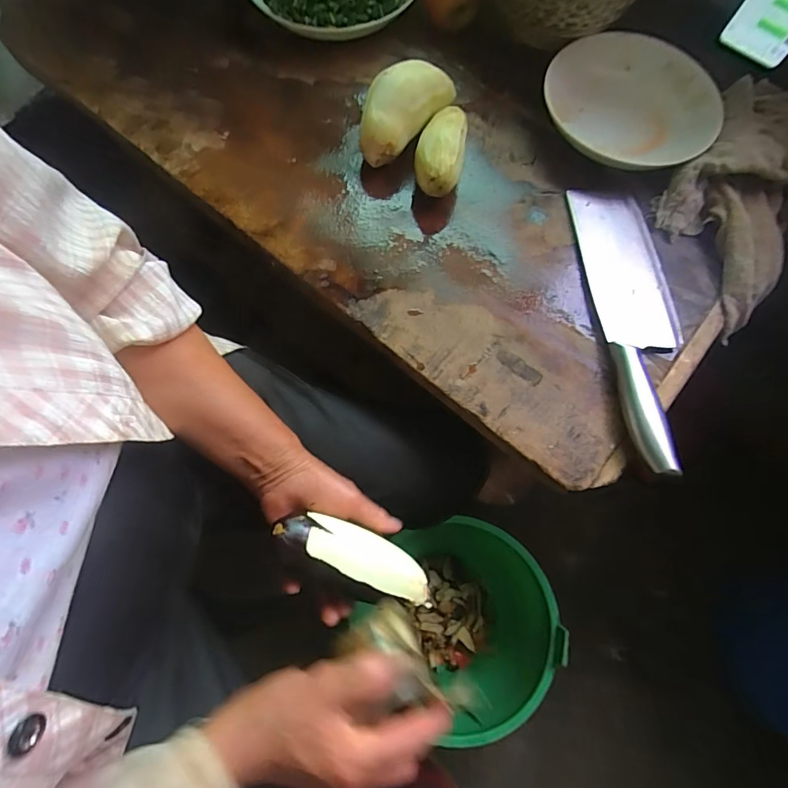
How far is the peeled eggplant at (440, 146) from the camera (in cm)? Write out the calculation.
Opposite edges: (449, 106), (438, 198)
True size ~ 9.0 cm
Size in pixels = sqrt((449 - 438)**2 + (198 - 106)**2) = 93 px
Focal length ~ 450 px
Depth = focal length * true size / size in pixels = 450 * 9.0 / 93 = 43.5 cm
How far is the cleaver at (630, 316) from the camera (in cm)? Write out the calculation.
Opposite edges: (599, 193), (678, 475)
True size ~ 26.0 cm
Size in pixels = sqrt((678 - 599)**2 + (475 - 193)**2) = 293 px
Depth = focal length * true size / size in pixels = 450 * 26.0 / 293 = 39.9 cm
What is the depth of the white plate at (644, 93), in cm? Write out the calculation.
Opposite edges: (544, 100), (722, 100)
True size ~ 18.5 cm
Size in pixels = 722 - 544 = 178 px
Depth = focal length * true size / size in pixels = 450 * 18.5 / 178 = 46.8 cm
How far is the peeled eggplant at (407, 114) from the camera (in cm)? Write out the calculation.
Opposite edges: (362, 157), (448, 75)
True size ~ 11.7 cm
Size in pixels = sqrt((448 - 362)**2 + (157 - 75)**2) = 119 px
Depth = focal length * true size / size in pixels = 450 * 11.7 / 119 = 44.2 cm
